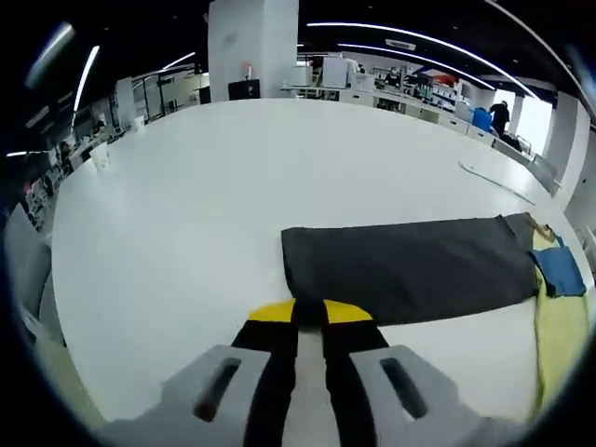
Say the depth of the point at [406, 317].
11.9 centimetres.
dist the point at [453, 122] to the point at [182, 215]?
251.3 centimetres.
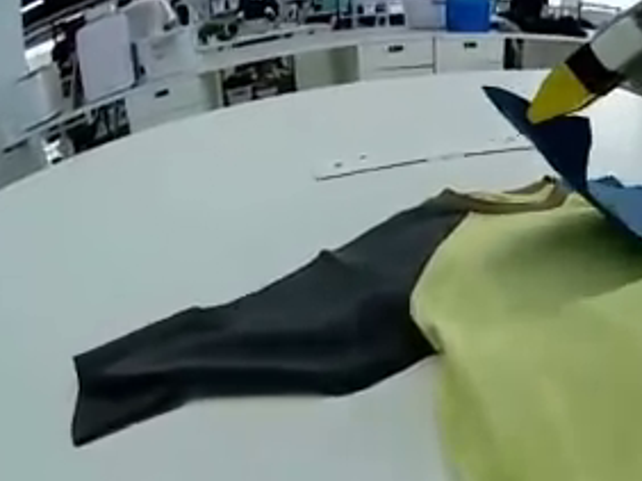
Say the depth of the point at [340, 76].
279.2 centimetres.
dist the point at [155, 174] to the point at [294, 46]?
207.3 centimetres.
